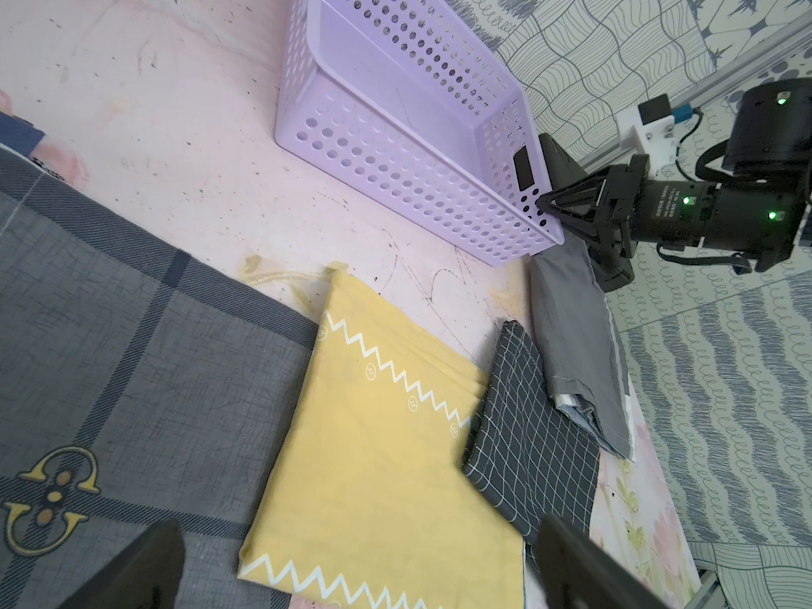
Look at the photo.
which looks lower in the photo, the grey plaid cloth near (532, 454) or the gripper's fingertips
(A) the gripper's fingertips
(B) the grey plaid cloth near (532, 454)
(A) the gripper's fingertips
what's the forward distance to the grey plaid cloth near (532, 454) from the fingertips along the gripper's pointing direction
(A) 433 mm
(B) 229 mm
(B) 229 mm
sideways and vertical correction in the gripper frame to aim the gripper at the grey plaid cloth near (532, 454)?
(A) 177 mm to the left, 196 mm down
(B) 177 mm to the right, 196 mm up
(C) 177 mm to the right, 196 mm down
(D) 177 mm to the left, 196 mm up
(C) 177 mm to the right, 196 mm down
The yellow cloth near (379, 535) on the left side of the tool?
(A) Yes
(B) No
(B) No
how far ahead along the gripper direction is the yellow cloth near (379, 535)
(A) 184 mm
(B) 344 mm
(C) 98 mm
(C) 98 mm
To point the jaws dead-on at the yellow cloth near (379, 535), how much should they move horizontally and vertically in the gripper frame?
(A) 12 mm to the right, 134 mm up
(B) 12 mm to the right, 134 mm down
(B) 12 mm to the right, 134 mm down
